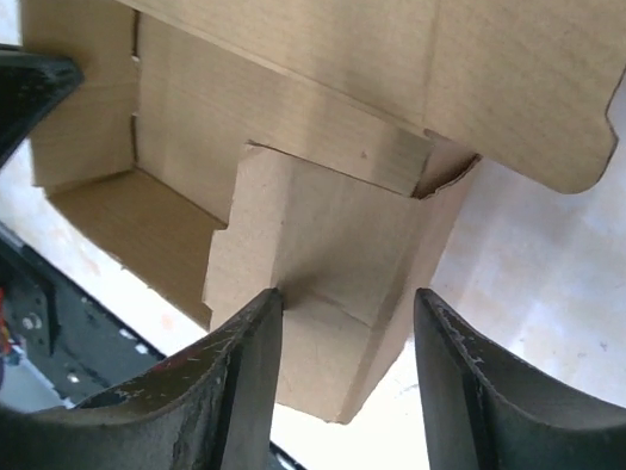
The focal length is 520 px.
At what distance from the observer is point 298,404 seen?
16.8 cm

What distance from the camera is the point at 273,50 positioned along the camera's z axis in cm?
14.0

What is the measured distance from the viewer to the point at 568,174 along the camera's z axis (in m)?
0.090

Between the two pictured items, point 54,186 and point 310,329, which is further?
point 54,186

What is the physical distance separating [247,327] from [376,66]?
0.066 meters

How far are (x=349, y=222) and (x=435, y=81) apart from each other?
1.71 inches

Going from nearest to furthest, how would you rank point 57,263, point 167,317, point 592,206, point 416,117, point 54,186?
point 416,117
point 592,206
point 54,186
point 167,317
point 57,263

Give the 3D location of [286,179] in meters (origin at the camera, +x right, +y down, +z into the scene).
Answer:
(-0.007, -0.015, 0.139)

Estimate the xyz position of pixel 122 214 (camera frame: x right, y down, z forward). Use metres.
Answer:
(-0.090, -0.010, 0.254)

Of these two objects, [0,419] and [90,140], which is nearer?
[0,419]

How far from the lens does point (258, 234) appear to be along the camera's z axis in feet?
0.492

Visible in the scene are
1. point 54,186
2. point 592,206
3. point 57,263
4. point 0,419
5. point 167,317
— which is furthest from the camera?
point 57,263

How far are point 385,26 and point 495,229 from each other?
8.8cm

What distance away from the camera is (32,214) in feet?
1.284

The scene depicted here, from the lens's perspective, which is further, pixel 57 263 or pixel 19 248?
pixel 19 248

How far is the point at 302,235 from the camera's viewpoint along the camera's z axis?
14.4cm

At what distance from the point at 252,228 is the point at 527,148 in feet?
0.266

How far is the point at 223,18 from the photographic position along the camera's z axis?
0.482 feet

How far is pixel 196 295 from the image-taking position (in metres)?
0.220

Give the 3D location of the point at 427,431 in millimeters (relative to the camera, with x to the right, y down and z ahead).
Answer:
(27, 46, 120)

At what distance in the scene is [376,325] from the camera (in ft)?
0.477

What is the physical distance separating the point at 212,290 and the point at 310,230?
0.042 metres
